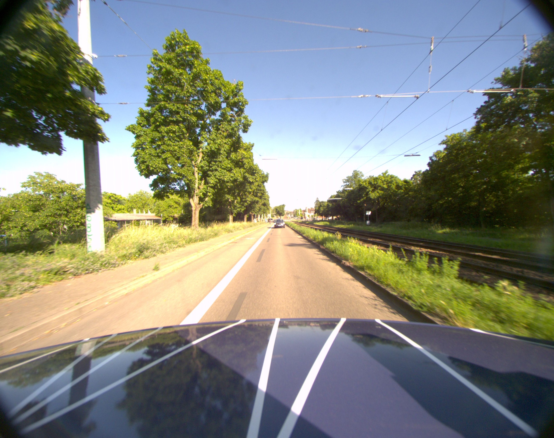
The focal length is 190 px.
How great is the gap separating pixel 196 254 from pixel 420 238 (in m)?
14.3

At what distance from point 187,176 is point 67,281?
29.3 feet

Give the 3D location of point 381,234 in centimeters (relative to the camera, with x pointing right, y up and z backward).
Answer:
(972, -124, -1835)

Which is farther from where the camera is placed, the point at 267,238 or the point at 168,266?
the point at 267,238

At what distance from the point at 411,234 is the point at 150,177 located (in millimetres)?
19979

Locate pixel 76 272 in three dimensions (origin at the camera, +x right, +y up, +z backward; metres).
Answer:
(-5.44, -1.39, -5.24)

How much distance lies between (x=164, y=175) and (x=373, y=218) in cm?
4985

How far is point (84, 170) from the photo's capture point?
6854 mm

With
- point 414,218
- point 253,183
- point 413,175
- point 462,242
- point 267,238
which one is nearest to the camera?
point 462,242

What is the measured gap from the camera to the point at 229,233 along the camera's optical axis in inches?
835

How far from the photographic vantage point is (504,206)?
2141 centimetres

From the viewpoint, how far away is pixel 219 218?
37.0 m

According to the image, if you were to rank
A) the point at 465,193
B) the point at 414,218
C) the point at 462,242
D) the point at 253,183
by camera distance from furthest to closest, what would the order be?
the point at 414,218 > the point at 465,193 > the point at 253,183 > the point at 462,242

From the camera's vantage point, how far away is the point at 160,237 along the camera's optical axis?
11026 millimetres

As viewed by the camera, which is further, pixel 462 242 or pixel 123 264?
pixel 462 242

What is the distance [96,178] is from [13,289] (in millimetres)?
4316

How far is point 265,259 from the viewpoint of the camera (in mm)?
8190

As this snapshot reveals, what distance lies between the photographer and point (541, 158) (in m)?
12.2

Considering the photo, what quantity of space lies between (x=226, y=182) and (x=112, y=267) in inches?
479

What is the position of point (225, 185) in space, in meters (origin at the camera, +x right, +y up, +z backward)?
(-5.18, 3.52, -19.22)

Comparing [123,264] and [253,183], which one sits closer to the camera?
[123,264]

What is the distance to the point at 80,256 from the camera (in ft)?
22.1

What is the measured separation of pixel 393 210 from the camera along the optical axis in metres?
39.5
